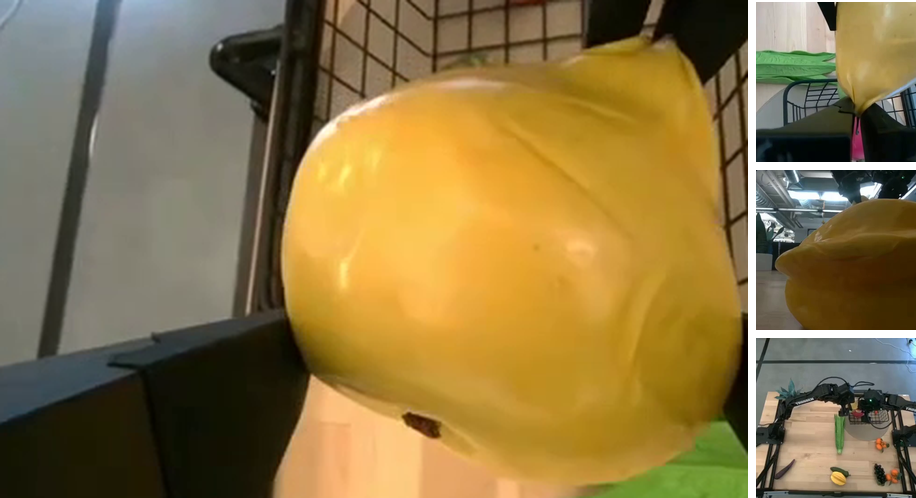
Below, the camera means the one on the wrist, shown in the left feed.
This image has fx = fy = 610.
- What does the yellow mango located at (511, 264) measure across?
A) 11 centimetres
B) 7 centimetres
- B) 7 centimetres
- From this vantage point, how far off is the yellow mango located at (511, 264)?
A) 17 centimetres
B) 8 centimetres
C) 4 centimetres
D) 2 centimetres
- B) 8 centimetres
